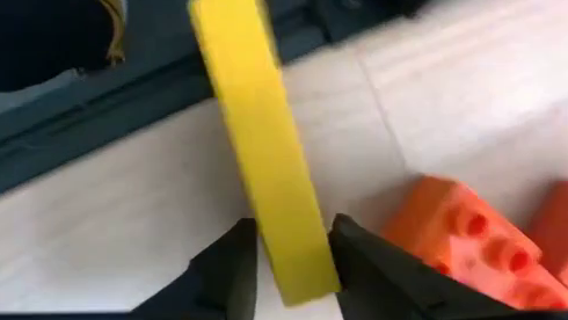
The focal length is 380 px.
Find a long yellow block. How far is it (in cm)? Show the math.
Position in the image: (255, 132)
Edge pixels: (236, 152), (296, 136)
Size in the image = √((296 - 236)² + (152 - 136)²) = 62 px
True size ≈ 1.4 cm
Distance from the camera = focal length · true size / size in the image = 380 · 1.4 / 62 = 8.6 cm
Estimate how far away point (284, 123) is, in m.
0.082
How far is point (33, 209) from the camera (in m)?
0.102
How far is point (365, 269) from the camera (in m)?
0.078
